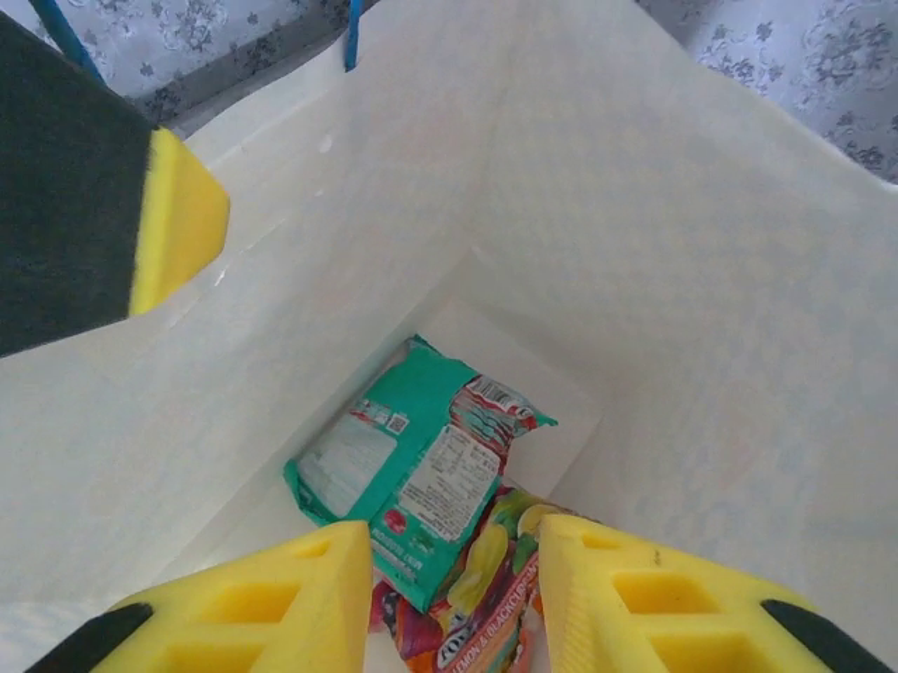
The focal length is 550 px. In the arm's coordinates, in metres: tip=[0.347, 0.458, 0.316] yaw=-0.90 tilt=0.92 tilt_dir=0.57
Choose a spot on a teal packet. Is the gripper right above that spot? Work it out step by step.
Teal packet: pixel (410, 463)
Going straight down, the gripper lands at: (404, 594)
Error right in the picture ~ 0.002 m
Error up in the picture ~ 0.074 m
Picture right, in the arm's axes = (cos(yaw), sin(yaw)) = (cos(-0.90), sin(-0.90)) = (0.622, -0.783)
Picture up, in the arm's axes = (-sin(yaw), cos(yaw)) = (0.783, 0.622)
Move = error right * picture right + error up * picture up = 0.002 * (0.622, -0.783) + 0.074 * (0.783, 0.622) = (0.059, 0.044) m
Target = tip + move = (0.347, 0.458) + (0.059, 0.044) = (0.406, 0.502) m
Distance to move = sqrt(0.059**2 + 0.044**2) = 0.074 m
Lined up (within 0.02 m)? 0.074 >= 0.02, so no
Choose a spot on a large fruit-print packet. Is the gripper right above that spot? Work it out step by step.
Large fruit-print packet: pixel (484, 616)
Going straight down, the gripper lands at: (404, 594)
Error right in the picture ~ 0.038 m
Error up in the picture ~ -0.011 m
Picture right, in the arm's axes = (cos(yaw), sin(yaw)) = (cos(-0.90), sin(-0.90)) = (0.622, -0.783)
Picture up, in the arm's axes = (-sin(yaw), cos(yaw)) = (0.783, 0.622)
Move = error right * picture right + error up * picture up = 0.038 * (0.622, -0.783) + (-0.011) * (0.783, 0.622) = (0.015, -0.037) m
Target = tip + move = (0.347, 0.458) + (0.015, -0.037) = (0.362, 0.421) m
Distance to move = sqrt(0.015**2 + (-0.037)**2) = 0.040 m
Lined up (within 0.02 m)? 0.040 >= 0.02, so no
